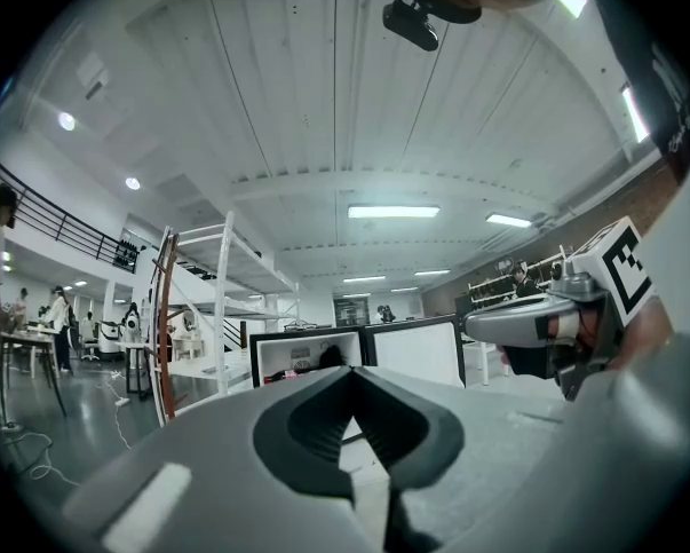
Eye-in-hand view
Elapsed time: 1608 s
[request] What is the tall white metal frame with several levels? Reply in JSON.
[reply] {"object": "shelving rack"}
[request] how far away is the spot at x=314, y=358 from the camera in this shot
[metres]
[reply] 0.75
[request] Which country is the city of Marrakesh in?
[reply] Marrakesh is in Morocco.
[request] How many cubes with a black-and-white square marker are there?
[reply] There is one cube with a black-and-white marker.
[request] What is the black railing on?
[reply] the upper-level balcony
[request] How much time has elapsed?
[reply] 1608 seconds have elapsed.
